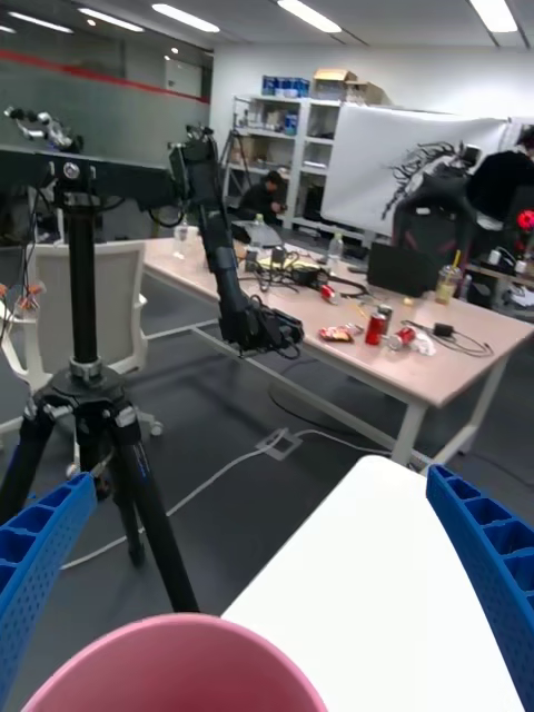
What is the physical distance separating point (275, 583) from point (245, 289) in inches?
56.77

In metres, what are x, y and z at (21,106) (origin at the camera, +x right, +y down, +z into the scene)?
(-3.302, -3.419, 5.870)

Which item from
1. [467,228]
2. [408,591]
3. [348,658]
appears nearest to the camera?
[348,658]

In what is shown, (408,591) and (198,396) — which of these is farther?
(198,396)

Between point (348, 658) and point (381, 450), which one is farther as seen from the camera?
point (381, 450)

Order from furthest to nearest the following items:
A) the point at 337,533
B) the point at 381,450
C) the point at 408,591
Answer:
the point at 381,450 > the point at 337,533 > the point at 408,591

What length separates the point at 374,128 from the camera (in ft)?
18.041

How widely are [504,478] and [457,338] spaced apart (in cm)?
92.0

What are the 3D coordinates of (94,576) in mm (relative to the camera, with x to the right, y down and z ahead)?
(-537, 688, 1362)

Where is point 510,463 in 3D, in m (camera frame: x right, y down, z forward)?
(1.261, 0.542, 2.232)

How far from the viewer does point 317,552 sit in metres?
0.579

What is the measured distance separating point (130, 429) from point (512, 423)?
2593 mm

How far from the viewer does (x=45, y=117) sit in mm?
4651

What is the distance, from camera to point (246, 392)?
8.337ft

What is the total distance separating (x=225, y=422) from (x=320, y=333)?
0.955 m

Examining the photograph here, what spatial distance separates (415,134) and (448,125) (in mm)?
386

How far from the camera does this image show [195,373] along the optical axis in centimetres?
268.9

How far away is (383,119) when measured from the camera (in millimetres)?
5410

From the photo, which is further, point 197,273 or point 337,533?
point 197,273

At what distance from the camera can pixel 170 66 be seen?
22.988 feet

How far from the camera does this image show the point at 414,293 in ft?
6.651

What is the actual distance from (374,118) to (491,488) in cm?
500.3

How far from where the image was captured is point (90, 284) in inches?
22.84
